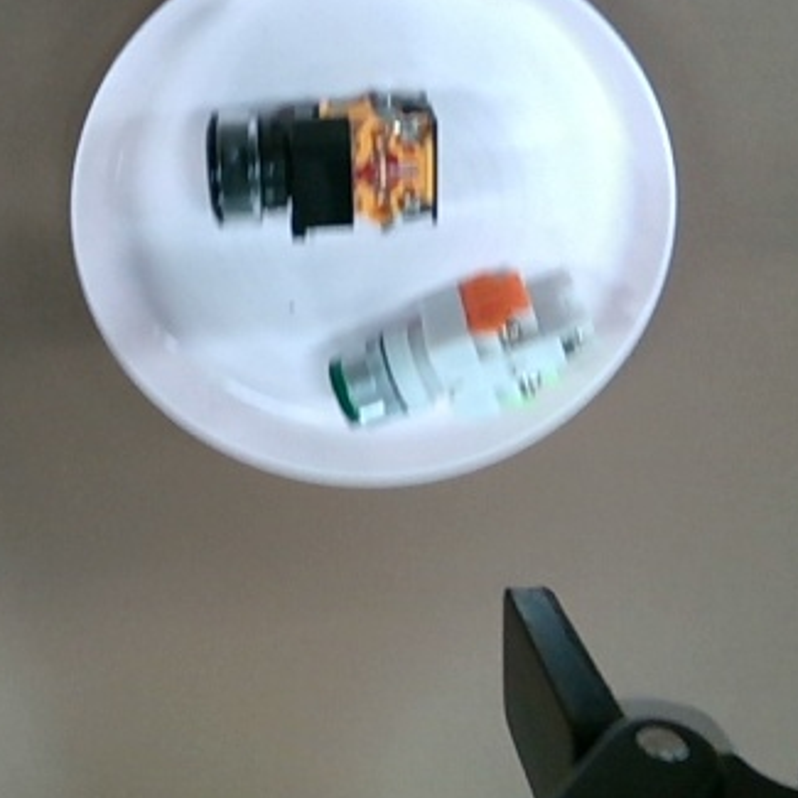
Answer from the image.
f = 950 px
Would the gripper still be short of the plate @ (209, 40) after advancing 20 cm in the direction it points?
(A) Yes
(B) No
B
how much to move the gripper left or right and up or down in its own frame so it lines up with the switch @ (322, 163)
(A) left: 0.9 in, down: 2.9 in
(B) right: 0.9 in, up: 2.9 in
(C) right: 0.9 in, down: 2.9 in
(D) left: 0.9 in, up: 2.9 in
B
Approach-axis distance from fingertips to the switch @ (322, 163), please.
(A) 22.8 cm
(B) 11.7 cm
B
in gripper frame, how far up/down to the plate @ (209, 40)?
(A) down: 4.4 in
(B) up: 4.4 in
B
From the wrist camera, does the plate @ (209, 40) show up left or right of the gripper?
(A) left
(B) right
A
